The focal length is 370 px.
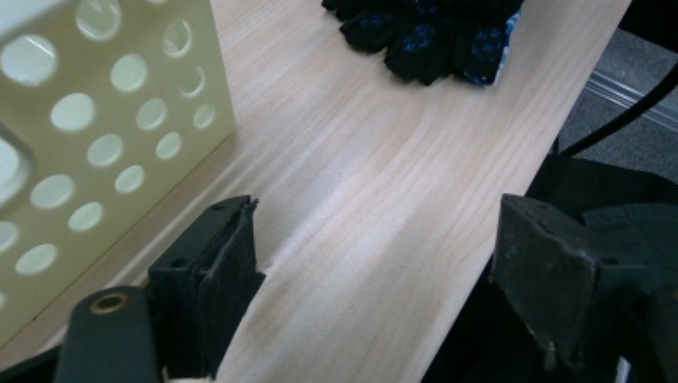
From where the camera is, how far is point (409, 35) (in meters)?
0.168

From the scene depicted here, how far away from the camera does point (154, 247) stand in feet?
0.404

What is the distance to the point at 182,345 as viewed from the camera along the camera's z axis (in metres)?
0.067

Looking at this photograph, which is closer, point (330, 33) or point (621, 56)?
point (330, 33)

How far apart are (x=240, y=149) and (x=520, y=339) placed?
0.189 m

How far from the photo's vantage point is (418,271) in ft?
0.409

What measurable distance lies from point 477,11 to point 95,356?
0.182 meters

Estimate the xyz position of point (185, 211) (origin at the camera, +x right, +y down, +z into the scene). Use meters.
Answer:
(-0.053, 0.007, 0.130)

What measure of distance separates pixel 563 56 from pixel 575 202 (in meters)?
0.116

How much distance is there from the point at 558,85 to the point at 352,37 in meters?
0.098

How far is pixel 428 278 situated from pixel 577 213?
0.179 meters

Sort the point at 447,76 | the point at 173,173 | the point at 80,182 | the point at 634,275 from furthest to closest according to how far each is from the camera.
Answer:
1. the point at 447,76
2. the point at 173,173
3. the point at 80,182
4. the point at 634,275

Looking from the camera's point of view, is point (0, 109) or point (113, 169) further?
point (113, 169)

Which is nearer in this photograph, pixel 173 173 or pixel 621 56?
pixel 173 173

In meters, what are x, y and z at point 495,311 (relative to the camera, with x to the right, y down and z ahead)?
(0.096, 0.073, 0.225)

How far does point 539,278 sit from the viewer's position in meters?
0.076

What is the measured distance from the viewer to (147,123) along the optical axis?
10.3 centimetres

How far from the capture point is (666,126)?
44.69 inches

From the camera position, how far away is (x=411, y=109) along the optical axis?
15.8 centimetres

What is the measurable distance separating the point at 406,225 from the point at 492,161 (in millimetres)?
47

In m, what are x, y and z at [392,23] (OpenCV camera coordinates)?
(0.025, -0.078, 0.173)

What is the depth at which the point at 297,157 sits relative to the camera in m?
0.143

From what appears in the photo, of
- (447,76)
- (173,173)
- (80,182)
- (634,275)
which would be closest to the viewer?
(634,275)
